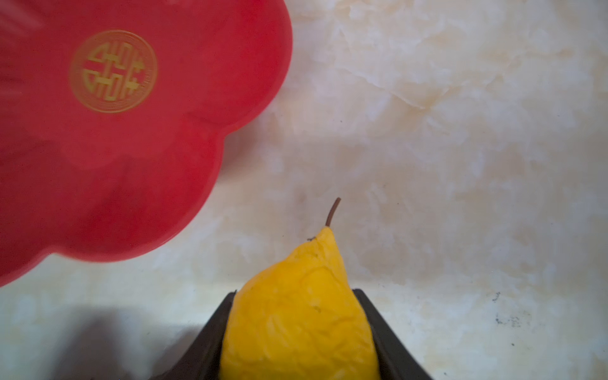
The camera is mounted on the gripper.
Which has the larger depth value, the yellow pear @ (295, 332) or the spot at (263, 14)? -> The spot at (263, 14).
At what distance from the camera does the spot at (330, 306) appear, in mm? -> 66 mm.
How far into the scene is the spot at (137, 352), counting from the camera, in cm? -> 13.5 cm.
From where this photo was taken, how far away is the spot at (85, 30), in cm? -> 15.5 cm.
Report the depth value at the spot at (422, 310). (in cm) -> 14.5 cm.
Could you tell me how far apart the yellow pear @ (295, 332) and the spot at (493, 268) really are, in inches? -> 6.6 in.
